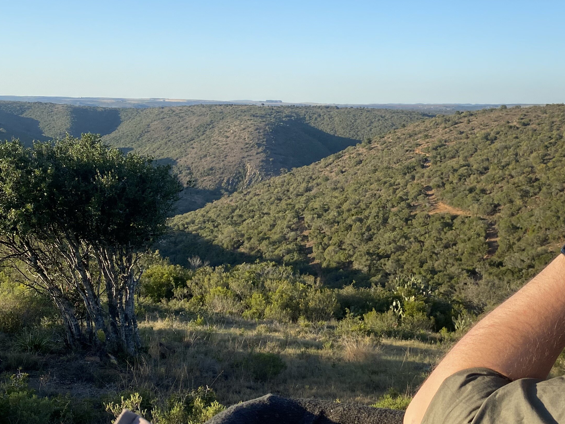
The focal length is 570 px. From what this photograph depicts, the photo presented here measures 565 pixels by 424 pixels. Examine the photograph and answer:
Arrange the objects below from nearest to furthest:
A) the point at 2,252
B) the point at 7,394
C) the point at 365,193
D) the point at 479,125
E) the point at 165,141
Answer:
the point at 7,394
the point at 2,252
the point at 365,193
the point at 479,125
the point at 165,141

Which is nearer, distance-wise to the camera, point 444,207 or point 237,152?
point 444,207

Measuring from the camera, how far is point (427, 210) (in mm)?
25325

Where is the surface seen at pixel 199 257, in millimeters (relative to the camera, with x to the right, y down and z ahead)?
(-3600, 2014, 26180)

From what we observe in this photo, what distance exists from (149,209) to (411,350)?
5.34 meters

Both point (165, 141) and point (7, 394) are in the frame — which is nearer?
point (7, 394)

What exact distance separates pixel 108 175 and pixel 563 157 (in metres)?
23.0

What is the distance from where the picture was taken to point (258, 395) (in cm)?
626

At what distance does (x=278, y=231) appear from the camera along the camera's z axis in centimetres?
2762

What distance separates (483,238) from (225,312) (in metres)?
11.6

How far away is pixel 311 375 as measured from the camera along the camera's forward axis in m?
7.52

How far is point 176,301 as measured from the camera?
531 inches

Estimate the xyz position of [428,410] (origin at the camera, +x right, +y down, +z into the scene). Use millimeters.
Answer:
(272, 369, 1028)

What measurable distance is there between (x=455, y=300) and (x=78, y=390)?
1216cm

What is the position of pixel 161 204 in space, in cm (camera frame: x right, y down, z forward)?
(-161, -11, 805)

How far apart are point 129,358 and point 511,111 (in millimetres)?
41288

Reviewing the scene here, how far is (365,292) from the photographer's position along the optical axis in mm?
15892

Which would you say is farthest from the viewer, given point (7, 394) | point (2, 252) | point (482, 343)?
point (2, 252)

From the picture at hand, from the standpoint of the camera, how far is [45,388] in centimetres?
623

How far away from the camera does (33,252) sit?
7774mm

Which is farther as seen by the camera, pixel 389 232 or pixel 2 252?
pixel 389 232

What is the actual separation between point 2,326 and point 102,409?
3.23 meters

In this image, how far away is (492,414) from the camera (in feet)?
3.05
